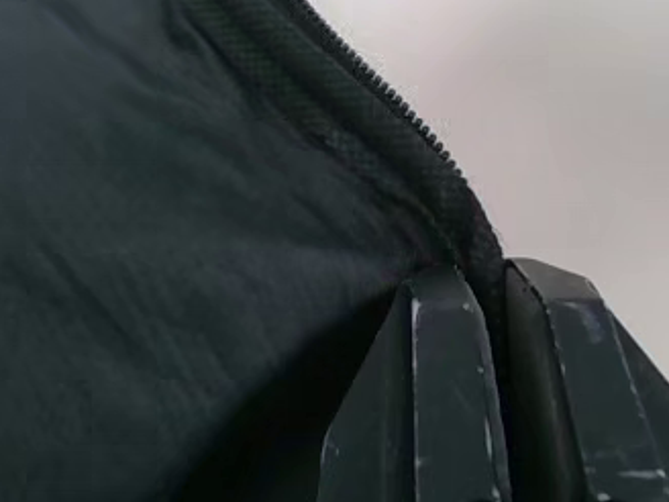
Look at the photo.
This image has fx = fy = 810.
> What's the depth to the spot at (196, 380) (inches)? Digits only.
4
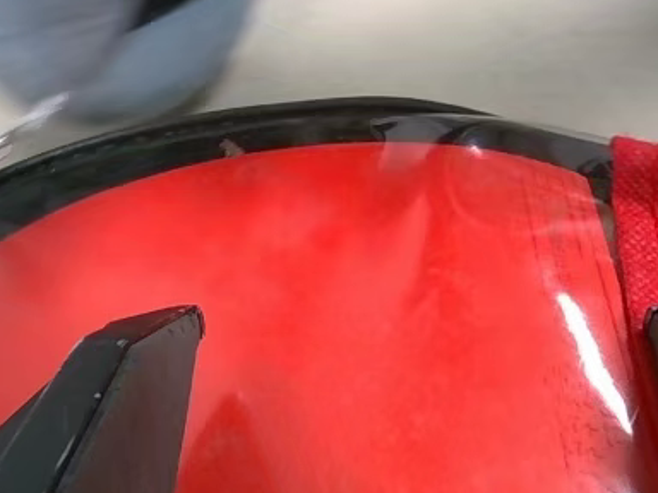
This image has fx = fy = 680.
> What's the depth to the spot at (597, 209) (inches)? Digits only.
5
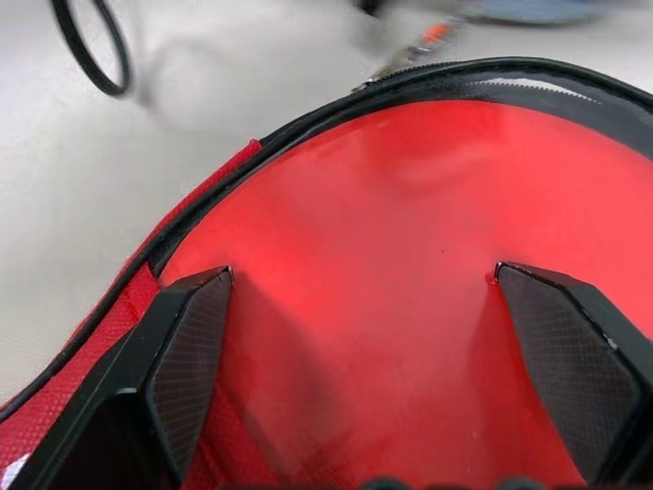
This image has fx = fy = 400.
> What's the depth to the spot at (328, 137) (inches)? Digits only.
5
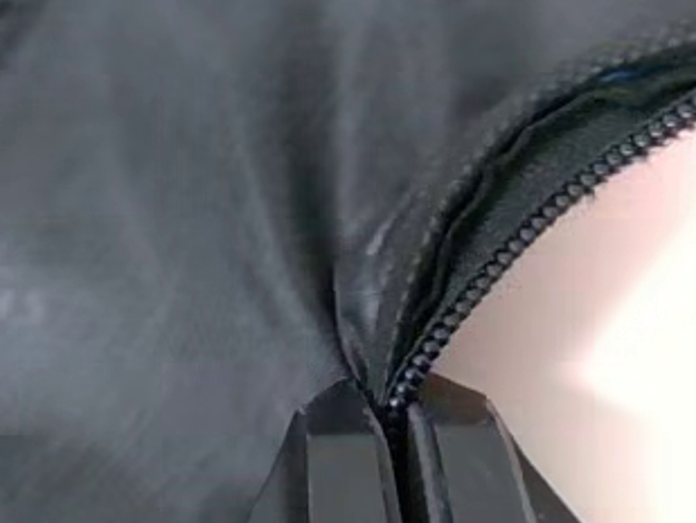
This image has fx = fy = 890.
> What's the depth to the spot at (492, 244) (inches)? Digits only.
4
